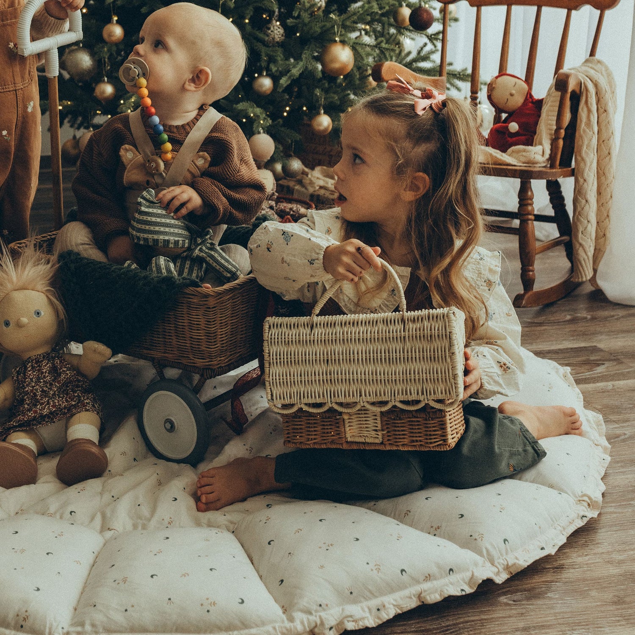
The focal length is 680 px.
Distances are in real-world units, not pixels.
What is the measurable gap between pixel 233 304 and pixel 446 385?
43cm

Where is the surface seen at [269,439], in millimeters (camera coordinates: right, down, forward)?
(-94, 236, 1315)

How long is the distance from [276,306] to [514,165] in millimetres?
1152

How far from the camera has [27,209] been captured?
64.9 inches

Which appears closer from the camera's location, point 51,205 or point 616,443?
point 616,443

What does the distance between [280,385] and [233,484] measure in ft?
0.78

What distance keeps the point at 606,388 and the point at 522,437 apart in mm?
506

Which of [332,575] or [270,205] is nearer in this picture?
[332,575]

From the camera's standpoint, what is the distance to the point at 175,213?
1.37 meters

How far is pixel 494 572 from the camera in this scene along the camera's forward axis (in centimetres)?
99

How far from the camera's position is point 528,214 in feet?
6.88

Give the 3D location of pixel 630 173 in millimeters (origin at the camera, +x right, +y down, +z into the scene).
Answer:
(984, -453, 2141)

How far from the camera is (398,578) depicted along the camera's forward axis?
0.94m

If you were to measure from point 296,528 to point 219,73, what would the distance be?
3.18 ft

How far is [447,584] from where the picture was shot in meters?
0.95

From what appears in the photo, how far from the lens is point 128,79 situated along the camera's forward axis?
1360mm

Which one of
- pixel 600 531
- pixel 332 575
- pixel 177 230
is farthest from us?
pixel 177 230

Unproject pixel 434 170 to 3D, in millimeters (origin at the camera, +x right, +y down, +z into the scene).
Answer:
(208, -262, 1214)

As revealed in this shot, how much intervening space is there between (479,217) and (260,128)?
124 centimetres

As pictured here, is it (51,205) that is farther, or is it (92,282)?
(51,205)

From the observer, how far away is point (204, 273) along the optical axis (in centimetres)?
137

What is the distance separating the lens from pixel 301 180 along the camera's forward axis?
261cm

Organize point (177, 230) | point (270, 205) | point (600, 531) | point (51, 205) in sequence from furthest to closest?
point (51, 205) > point (270, 205) > point (177, 230) > point (600, 531)
